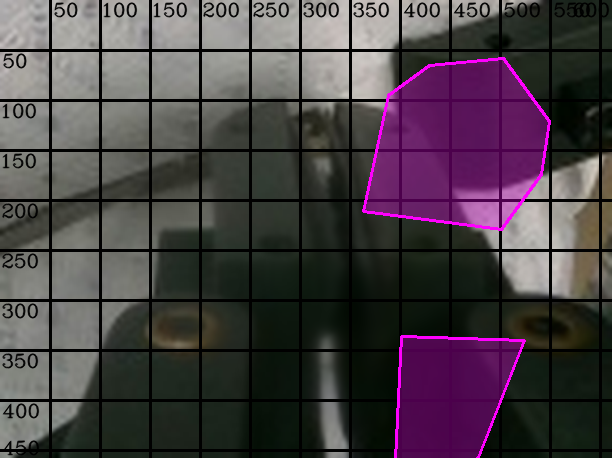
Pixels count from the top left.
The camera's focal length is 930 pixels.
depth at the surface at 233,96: 142 mm.
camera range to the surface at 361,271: 85 mm.
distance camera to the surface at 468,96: 149 mm.
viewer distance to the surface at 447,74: 148 mm.
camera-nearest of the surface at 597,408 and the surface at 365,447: The surface at 597,408.
